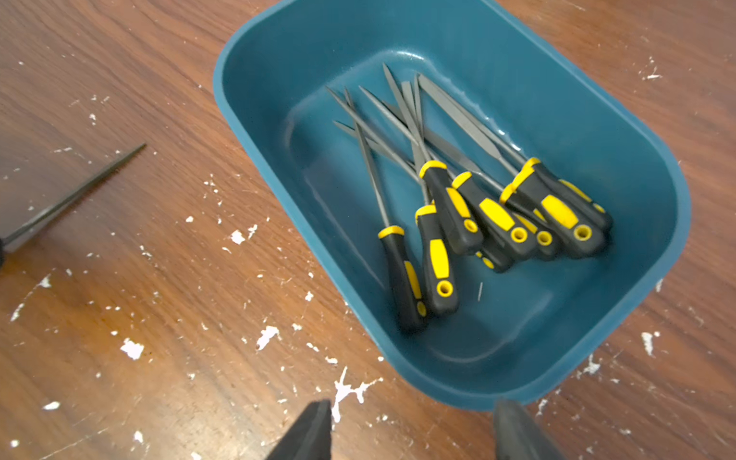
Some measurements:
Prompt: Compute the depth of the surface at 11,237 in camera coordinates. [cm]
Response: Approximately 25.7cm

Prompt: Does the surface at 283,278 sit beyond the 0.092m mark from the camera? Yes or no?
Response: Yes

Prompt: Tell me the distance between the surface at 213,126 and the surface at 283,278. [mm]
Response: Approximately 144mm

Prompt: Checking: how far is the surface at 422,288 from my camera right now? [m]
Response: Approximately 0.199m

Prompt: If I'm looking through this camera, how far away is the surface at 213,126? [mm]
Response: Approximately 282mm

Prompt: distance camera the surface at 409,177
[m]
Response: Approximately 0.236m

